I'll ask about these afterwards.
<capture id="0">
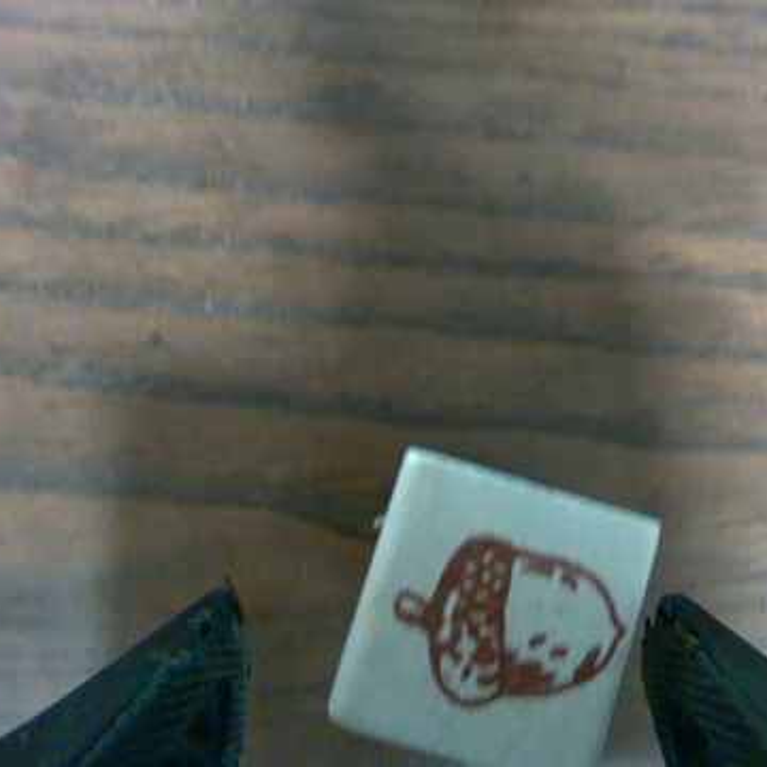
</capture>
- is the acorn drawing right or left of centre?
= right
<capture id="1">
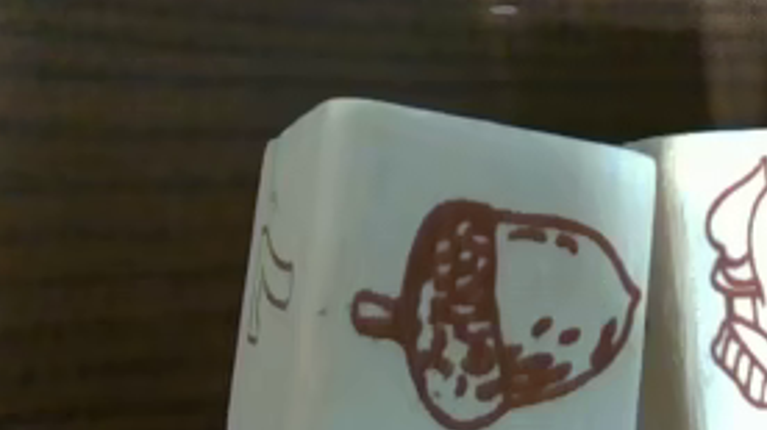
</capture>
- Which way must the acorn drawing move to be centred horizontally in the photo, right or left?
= left
